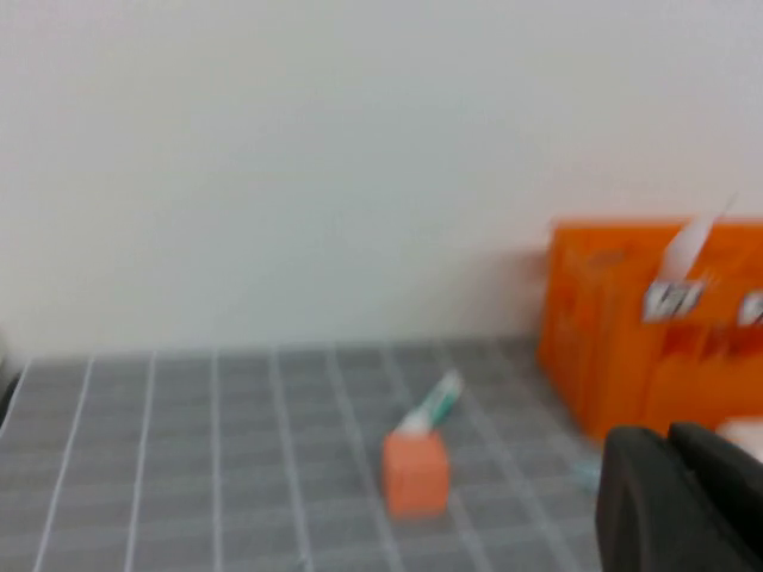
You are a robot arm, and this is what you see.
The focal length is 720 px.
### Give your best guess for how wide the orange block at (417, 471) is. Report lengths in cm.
4.1 cm

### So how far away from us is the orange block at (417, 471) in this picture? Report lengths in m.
0.446 m

